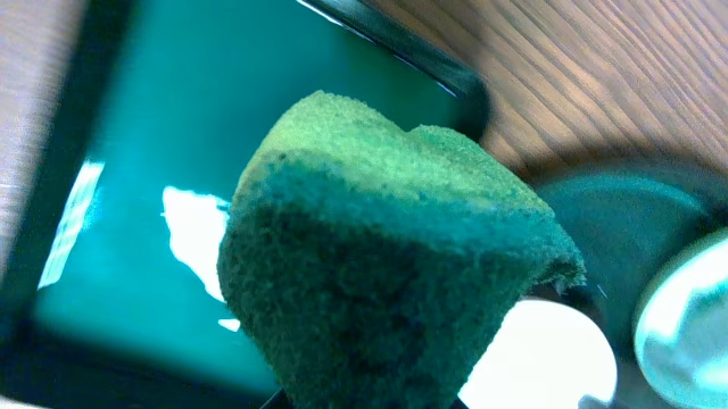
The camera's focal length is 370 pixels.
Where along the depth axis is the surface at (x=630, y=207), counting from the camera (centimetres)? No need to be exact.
Its depth is about 26 cm.

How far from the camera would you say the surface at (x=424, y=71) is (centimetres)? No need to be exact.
About 20 cm.

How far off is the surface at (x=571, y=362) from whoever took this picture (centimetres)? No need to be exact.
Its depth is about 30 cm.

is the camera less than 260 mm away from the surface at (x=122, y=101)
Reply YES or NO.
YES.

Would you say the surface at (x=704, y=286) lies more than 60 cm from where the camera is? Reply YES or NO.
NO.

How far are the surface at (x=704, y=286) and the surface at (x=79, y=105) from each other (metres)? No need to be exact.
They're about 0.44 m apart.

